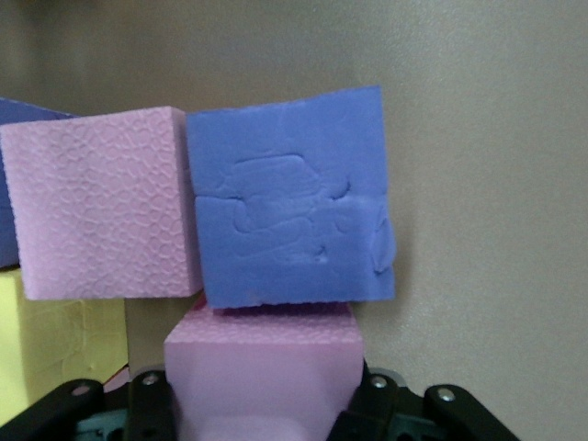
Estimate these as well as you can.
How much distance separates the camera from the spot at (x=216, y=213)? No need to be exact. Write numbers in words. -> eleven centimetres
For this image, determine the depth of the spot at (x=518, y=142). No need to be exact. Write numbers in words. -> fifteen centimetres
Relative to the camera, is the pink block located at (x=262, y=363) nearer than the spot at (x=50, y=341)? -> yes
Which one is less deep in the scene, the spot at (x=126, y=104) or the purple block located at (x=289, y=197)? -> the purple block located at (x=289, y=197)
distance from camera to the spot at (x=573, y=315)? No need to be exact. Write numbers in words. -> fifteen centimetres
What's farther from the viewpoint: the spot at (x=305, y=325) or the spot at (x=277, y=26)? -> the spot at (x=277, y=26)
